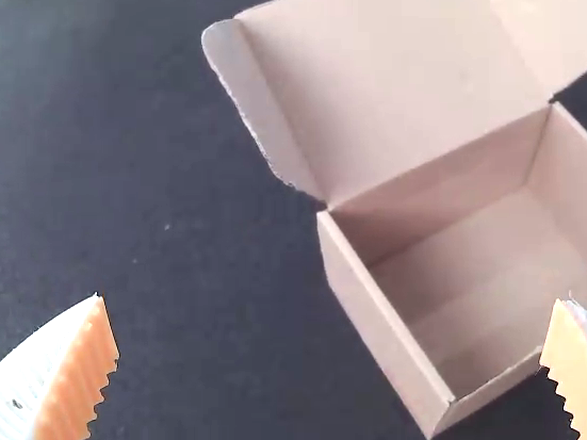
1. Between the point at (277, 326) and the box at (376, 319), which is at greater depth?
The point at (277, 326).
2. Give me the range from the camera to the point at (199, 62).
529 millimeters.
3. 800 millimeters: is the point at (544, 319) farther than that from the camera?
No.
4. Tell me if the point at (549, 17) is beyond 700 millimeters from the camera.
No.
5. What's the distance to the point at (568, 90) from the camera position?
464 millimeters.
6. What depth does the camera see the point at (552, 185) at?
381 millimeters.
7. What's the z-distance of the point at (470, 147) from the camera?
336 millimeters.
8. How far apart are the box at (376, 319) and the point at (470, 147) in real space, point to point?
119 millimeters.
